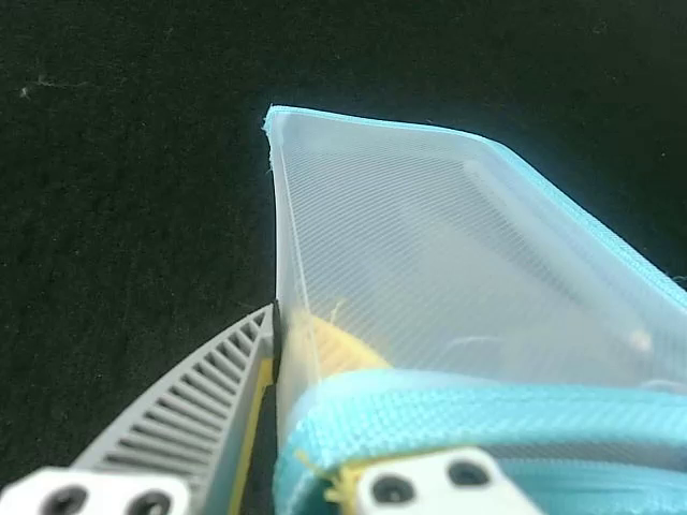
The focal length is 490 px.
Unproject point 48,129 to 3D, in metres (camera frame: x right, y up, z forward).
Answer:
(-0.161, 0.068, 0.279)

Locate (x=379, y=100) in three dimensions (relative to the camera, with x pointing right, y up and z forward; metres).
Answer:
(0.031, 0.094, 0.310)

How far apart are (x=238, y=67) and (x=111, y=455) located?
0.907 ft

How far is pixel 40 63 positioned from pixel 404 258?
0.26m

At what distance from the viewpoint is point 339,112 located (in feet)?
0.98

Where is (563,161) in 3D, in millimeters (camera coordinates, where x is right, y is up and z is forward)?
(140, 53, 295)

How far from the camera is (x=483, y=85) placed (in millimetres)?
322

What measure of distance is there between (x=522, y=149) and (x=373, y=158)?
0.326 feet

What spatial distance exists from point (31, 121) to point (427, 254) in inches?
9.30

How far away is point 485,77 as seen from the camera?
325 mm

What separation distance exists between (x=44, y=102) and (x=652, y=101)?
385 mm

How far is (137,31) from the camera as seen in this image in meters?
0.32

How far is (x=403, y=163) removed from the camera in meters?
0.26

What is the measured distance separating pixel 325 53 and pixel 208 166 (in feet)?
0.39

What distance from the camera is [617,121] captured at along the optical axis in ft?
1.03

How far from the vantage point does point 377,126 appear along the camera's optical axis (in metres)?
0.27

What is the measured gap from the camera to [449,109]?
1.016 feet

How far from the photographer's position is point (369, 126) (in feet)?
0.90
